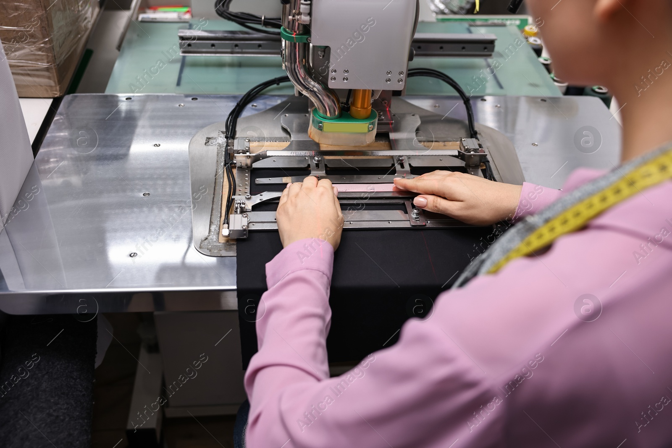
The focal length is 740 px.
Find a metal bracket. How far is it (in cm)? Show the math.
Pixel: (271, 43)
Opposite edges: (180, 43), (492, 45)
Apparent size = sqrt((492 - 180)^2 + (45 - 43)^2) = 312 px
Real size: about 53.0 cm
Distance from the camera = focal length * real size / apparent size = 740 * 53.0 / 312 = 125.7 cm
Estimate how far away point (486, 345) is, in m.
0.573
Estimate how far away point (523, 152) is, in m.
1.077
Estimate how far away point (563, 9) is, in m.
0.652
